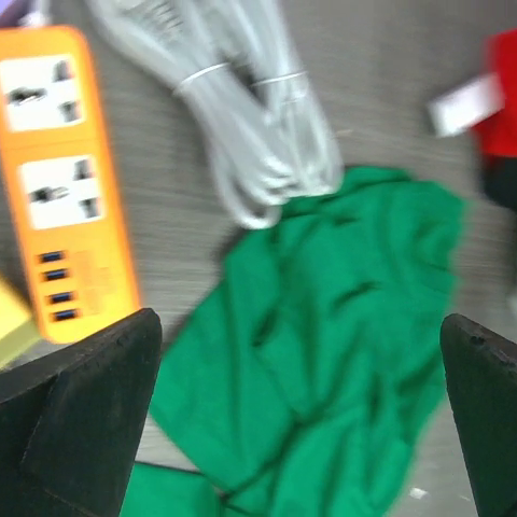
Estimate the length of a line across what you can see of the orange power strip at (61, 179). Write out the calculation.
Physical size ≈ 5.2 cm
Edge pixels: (7, 192), (113, 167)
Size in the image = √((113 − 7)² + (192 − 167)²) = 109 px
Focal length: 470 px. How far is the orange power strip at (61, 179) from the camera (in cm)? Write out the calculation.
Distance from the camera = focal length × physical size / size in the image = 470 × 5.2 / 109 = 22.4 cm
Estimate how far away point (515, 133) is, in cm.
29.9
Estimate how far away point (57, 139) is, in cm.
23.0
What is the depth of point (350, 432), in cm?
33.3
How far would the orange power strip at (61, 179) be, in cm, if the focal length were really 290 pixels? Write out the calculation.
Distance from the camera = focal length × physical size / size in the image = 290 × 5.2 / 109 = 13.8 cm
